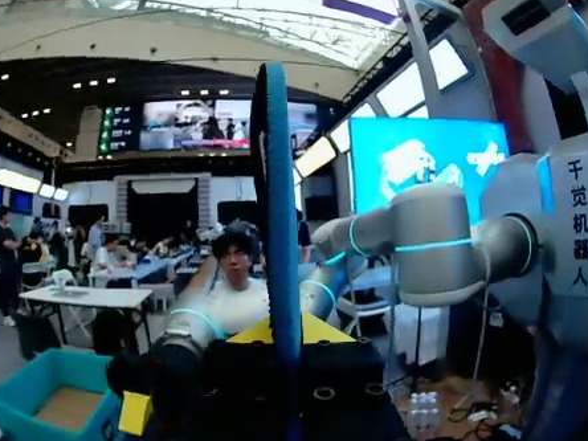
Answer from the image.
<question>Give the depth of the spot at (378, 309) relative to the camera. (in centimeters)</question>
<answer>289</answer>
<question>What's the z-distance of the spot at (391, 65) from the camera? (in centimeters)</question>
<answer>421</answer>
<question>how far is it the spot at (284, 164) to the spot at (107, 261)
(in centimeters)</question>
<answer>387</answer>
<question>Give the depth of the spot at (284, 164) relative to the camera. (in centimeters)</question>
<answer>8</answer>
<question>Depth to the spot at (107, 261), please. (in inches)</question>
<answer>120</answer>
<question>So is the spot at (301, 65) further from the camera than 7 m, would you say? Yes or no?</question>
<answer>No.</answer>
